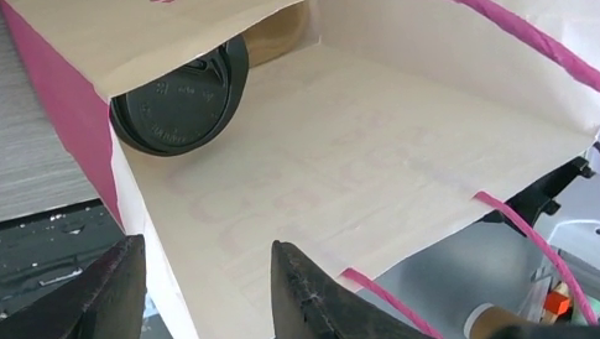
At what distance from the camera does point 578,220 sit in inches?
19.34

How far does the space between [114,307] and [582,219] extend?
477mm

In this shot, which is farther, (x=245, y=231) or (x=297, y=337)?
(x=245, y=231)

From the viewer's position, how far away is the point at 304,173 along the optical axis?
291 mm

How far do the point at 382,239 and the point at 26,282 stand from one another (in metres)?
0.314

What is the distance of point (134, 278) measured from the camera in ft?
0.402

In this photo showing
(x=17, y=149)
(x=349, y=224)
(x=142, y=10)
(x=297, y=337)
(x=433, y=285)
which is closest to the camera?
(x=297, y=337)

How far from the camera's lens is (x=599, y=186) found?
50.6cm

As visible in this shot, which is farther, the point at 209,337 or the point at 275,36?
the point at 275,36

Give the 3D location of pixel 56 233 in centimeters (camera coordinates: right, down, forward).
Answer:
(-19.8, 5.2, 40.9)

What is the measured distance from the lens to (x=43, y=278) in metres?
0.415

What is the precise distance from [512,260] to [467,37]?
0.584 m

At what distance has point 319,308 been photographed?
93 mm

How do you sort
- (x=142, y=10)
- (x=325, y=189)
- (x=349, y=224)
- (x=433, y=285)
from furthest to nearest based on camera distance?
(x=433, y=285), (x=325, y=189), (x=349, y=224), (x=142, y=10)

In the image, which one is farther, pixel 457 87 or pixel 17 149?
pixel 17 149

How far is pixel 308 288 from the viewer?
0.104m

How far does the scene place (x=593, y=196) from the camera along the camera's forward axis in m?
0.501

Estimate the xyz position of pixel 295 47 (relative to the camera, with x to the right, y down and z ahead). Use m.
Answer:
(-0.006, -0.100, 0.445)

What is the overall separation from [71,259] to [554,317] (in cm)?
79.0

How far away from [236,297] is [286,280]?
0.355 feet

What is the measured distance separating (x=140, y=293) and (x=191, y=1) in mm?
97

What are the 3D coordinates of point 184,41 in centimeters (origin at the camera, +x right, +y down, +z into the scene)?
(-3.1, -3.5, 14.3)

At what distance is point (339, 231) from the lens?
0.808 ft
